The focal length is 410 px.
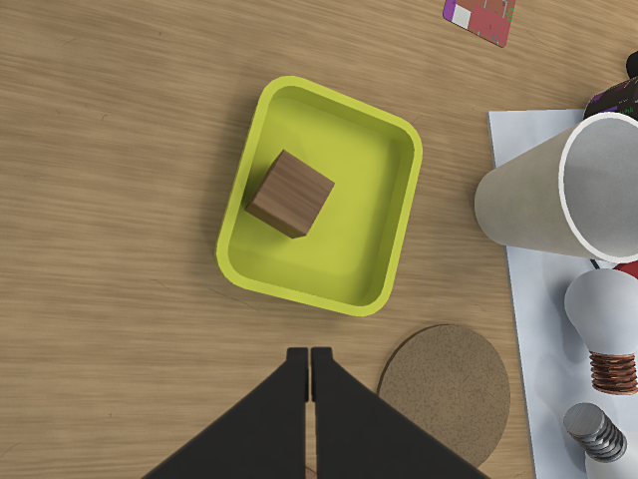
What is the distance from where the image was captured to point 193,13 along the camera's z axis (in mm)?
235

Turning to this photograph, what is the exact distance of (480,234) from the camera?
0.284m

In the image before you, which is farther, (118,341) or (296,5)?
(296,5)

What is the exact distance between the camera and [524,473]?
11.21 inches

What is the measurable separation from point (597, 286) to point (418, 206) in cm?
12.5

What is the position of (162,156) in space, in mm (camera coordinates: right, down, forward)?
(-85, -46, 226)

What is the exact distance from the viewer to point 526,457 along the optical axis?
286mm

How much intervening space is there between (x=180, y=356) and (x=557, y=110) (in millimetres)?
309

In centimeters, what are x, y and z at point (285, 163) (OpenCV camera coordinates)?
(-1.7, -3.9, 20.9)

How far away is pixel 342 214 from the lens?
25.2 centimetres

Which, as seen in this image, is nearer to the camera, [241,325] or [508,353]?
[241,325]

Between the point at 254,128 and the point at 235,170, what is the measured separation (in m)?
0.029

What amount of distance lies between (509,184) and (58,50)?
25.7 cm

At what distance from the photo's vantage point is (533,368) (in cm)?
28.8

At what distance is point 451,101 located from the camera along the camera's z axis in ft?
0.926

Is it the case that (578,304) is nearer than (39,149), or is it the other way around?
(39,149)

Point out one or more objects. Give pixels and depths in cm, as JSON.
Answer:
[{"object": "coaster", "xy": [450, 388], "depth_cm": 26.6}, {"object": "bulb", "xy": [607, 326], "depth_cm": 26.0}, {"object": "tray", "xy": [350, 216], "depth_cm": 25.3}, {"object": "block", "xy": [290, 196], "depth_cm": 20.9}, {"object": "cup", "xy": [591, 193], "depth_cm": 26.0}]

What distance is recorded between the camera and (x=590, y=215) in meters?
0.259
